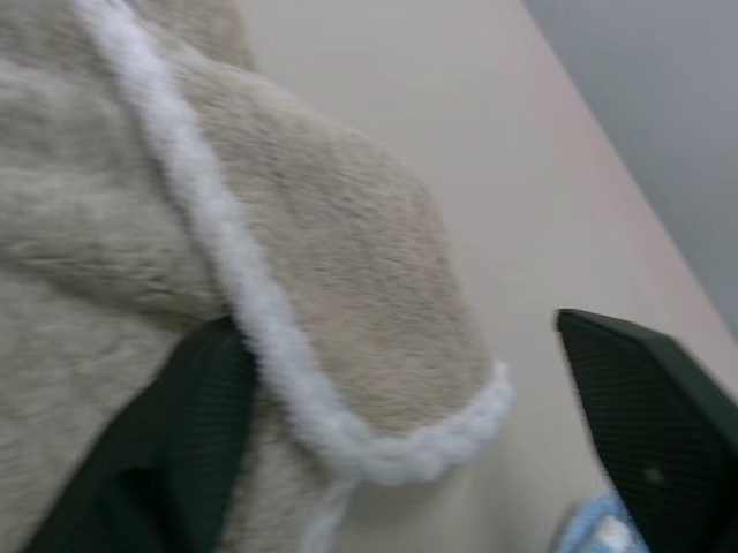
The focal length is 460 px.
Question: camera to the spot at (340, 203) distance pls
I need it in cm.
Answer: 11.1 centimeters or so.

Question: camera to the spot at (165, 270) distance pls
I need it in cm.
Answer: 8.6 centimeters or so.

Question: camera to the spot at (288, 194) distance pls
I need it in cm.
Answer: 10.2 centimeters or so.

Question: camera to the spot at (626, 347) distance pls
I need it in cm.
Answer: 7.5 centimeters or so.

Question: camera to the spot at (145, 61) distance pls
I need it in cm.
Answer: 9.3 centimeters or so.

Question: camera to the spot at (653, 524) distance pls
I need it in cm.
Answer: 7.0 centimeters or so.

